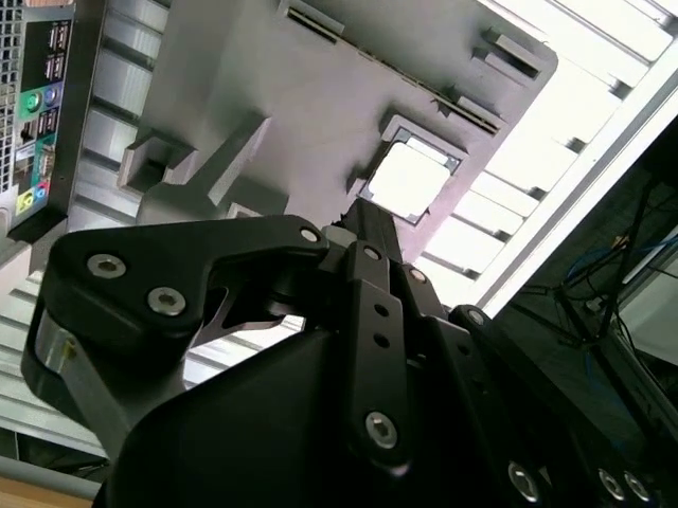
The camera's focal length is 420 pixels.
> Quick one: depth of point column 320, row 62? (Unit: mm) Roughly is fine.
253mm.
> I need the depth offset of point column 618, row 308 relative to point column 148, row 112, please. (Unit: mm) Roughly is fine.
949mm.
> Camera distance of point column 406, row 84? (Unit: mm) Roughly is fine.
258mm.
> what depth is point column 203, row 55 at
(Unit: mm) Roughly is fine.
253mm.
> Please give distance of point column 618, row 308 from point column 406, row 84. (Unit: mm) Roughly is fine.
1272mm.
